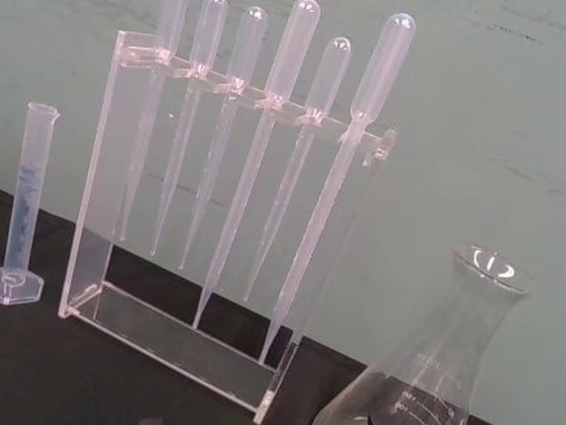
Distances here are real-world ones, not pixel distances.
(1) Distance of the spot at (241, 202) relative to the spot at (277, 326)? Round it. Answer in a sentence.
Solution: As the crow flies, the spot at (277, 326) to the spot at (241, 202) is 3 inches.
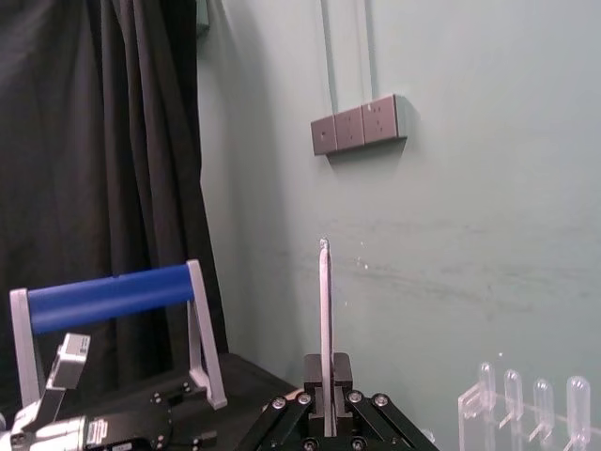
(2) Distance of the spot at (207, 88) relative to the spot at (542, 409)? Round it. Answer in a sentence.
Solution: As the crow flies, the spot at (542, 409) to the spot at (207, 88) is 58 inches.
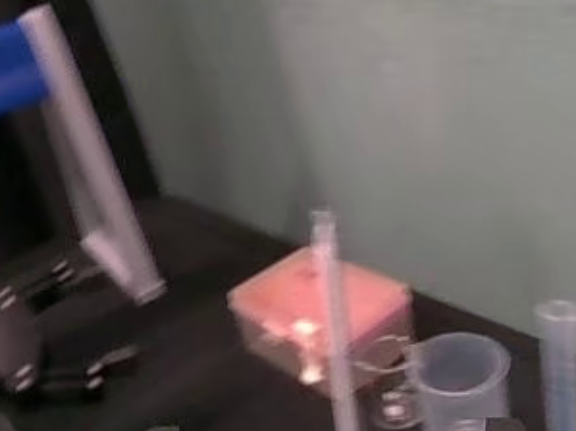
(3) Distance of the spot at (340, 202) relative to the spot at (401, 422)? Round it. Answer in a sentence.
Solution: As the crow flies, the spot at (401, 422) to the spot at (340, 202) is 27 inches.
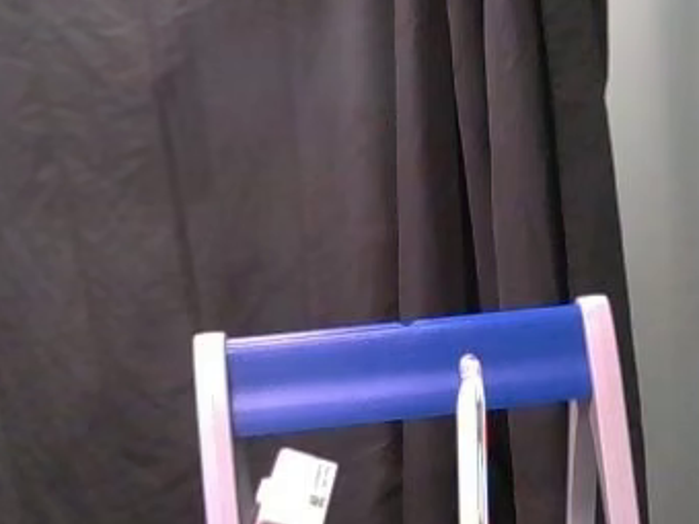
(4) Distance of the spot at (114, 245) relative to the spot at (214, 229)? Round it. Answer in a sentence.
Solution: As the crow flies, the spot at (214, 229) to the spot at (114, 245) is 7 inches.
